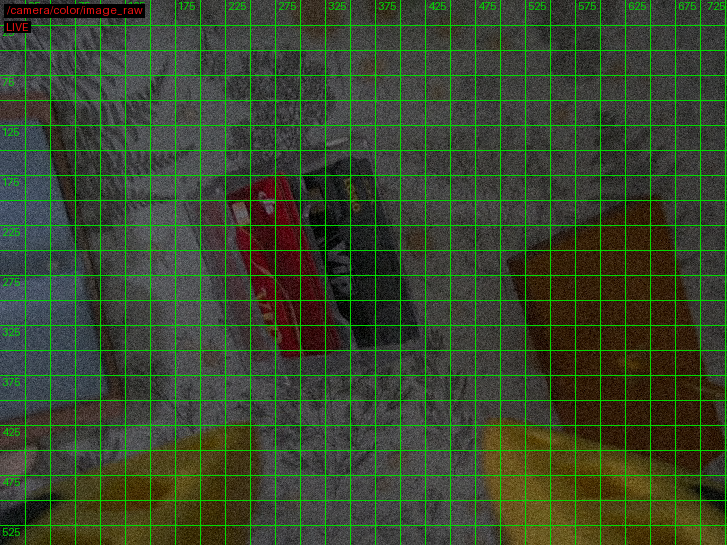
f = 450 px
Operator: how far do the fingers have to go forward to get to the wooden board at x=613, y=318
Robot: 18.7 cm.
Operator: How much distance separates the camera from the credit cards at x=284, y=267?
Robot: 20.7 cm.
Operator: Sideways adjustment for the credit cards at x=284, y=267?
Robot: Left by 3.9 cm.
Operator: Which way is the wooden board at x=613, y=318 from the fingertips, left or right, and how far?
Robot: Right by 16.8 cm.
